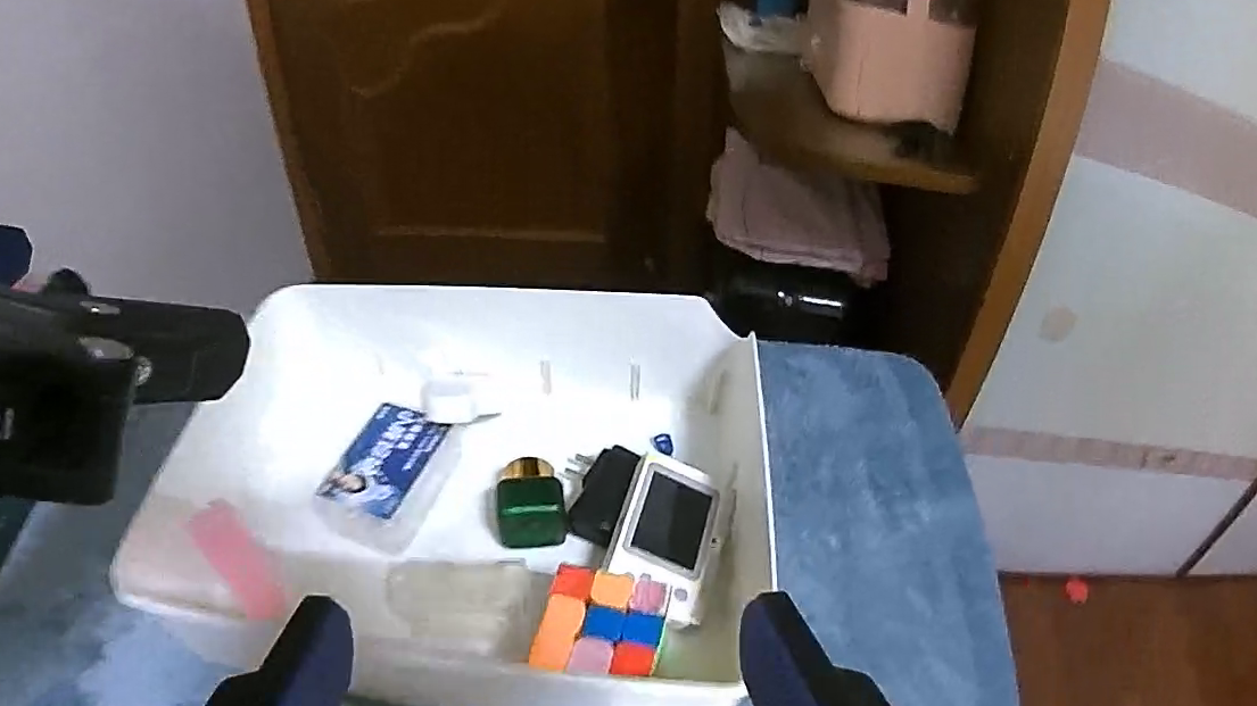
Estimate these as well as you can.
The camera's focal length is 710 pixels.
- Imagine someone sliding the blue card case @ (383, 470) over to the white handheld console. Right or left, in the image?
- right
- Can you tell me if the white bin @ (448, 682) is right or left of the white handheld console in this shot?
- left
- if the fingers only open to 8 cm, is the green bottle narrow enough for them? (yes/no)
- yes
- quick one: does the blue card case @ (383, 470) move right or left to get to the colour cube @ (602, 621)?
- right
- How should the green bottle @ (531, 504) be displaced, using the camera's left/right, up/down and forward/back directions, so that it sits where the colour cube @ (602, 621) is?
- right 3.2 cm; down 4.4 cm; back 7.0 cm
